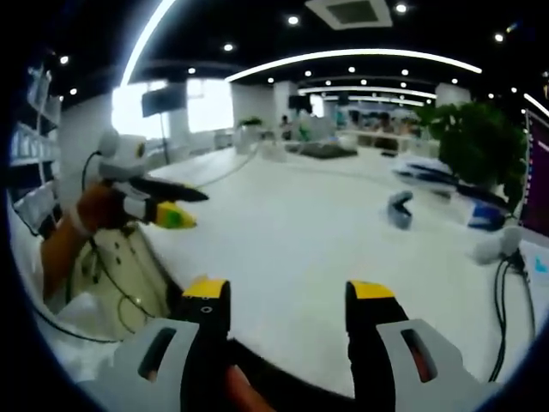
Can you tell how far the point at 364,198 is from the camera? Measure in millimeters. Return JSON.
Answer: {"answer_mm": 362}
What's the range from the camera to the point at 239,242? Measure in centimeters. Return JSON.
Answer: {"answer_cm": 24.9}
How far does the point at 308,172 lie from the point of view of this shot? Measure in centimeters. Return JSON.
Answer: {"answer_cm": 54.3}
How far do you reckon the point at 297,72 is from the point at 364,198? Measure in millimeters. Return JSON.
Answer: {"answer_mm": 6138}
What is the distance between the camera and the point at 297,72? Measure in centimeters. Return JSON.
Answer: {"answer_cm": 488.5}
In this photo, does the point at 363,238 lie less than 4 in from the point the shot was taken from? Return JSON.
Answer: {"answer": false}
